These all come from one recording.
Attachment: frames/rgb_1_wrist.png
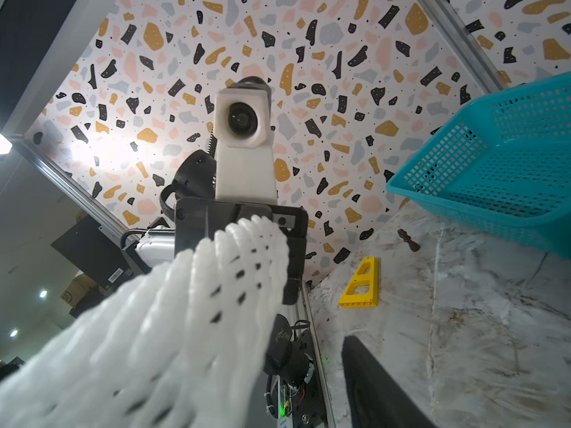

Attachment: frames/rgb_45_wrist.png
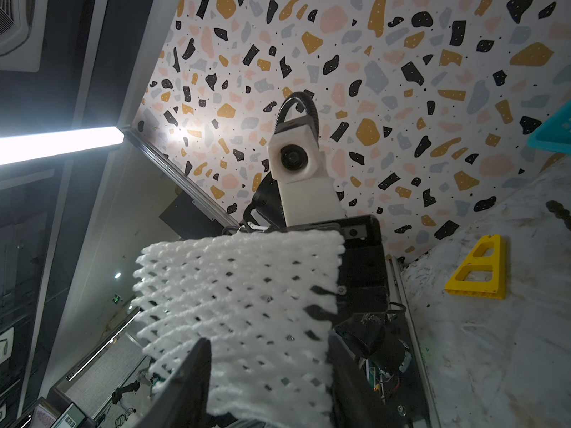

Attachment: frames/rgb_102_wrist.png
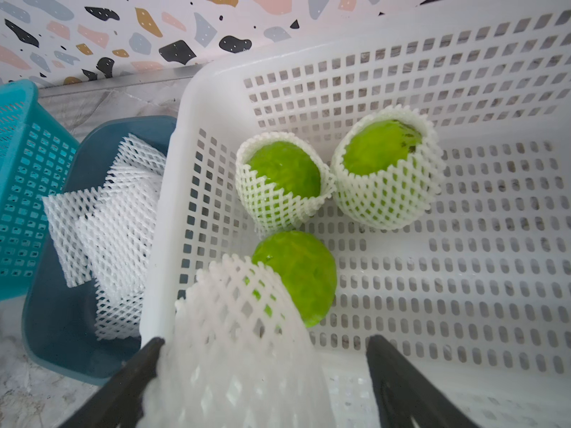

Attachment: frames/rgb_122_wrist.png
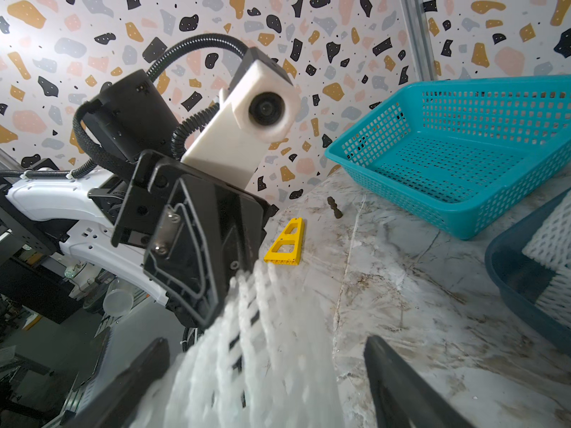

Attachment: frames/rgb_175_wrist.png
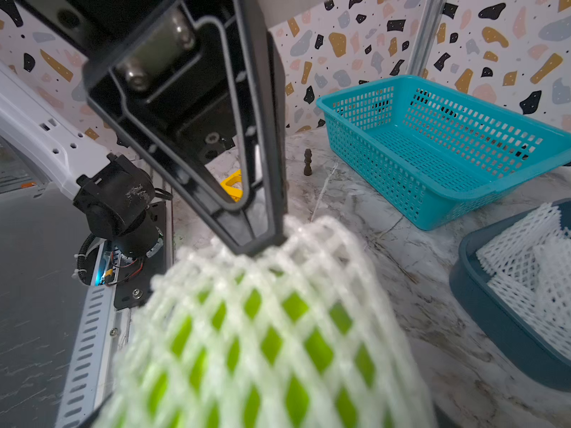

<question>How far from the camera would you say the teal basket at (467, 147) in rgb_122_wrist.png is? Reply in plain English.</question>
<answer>Approximately 50.1 centimeters.</answer>
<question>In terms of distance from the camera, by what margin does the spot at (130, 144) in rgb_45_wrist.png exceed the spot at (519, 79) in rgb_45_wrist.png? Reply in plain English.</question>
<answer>Estimated 27.2 centimeters.</answer>
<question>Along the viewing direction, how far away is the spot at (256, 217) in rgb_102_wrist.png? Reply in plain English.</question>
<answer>Around 20.4 centimeters.</answer>
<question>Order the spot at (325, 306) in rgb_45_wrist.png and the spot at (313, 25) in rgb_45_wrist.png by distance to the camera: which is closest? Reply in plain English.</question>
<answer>I'd say the spot at (325, 306) in rgb_45_wrist.png.</answer>
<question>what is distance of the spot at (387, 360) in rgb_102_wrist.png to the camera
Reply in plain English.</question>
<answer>Around 8.4 centimeters.</answer>
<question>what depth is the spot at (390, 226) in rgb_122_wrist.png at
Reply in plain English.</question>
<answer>Close to 47.1 centimeters.</answer>
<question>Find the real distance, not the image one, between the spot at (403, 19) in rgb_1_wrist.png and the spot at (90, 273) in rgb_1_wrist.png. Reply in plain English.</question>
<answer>Just about 119.5 centimeters.</answer>
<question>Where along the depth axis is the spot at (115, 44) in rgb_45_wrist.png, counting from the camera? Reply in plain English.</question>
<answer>About 177.1 centimeters.</answer>
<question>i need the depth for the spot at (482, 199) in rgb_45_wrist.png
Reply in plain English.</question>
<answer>63.2 centimeters.</answer>
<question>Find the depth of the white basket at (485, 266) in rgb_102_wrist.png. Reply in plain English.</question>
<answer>20.6 centimeters.</answer>
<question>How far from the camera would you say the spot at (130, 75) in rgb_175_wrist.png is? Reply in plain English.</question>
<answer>Depth: 7.4 centimeters.</answer>
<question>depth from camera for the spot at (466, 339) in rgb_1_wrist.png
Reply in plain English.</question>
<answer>About 34.5 centimeters from the camera.</answer>
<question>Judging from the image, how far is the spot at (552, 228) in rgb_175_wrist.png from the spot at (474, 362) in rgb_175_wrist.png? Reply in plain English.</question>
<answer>Roughly 18.0 centimeters.</answer>
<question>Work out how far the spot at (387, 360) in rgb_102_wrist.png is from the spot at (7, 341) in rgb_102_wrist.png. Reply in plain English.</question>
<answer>~48.2 centimeters</answer>
